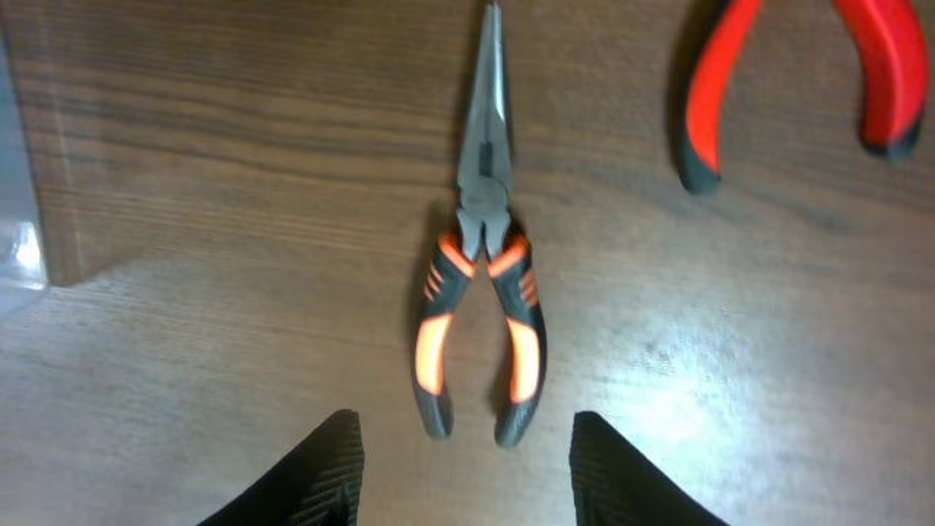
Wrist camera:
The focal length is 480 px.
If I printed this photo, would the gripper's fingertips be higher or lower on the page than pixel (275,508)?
Higher.
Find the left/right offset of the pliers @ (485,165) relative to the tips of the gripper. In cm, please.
0.7 cm to the right.
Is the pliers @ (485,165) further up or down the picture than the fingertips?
Up.
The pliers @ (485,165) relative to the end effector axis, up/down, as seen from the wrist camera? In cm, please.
3.3 cm up.
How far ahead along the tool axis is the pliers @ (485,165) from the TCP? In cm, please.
9.0 cm.
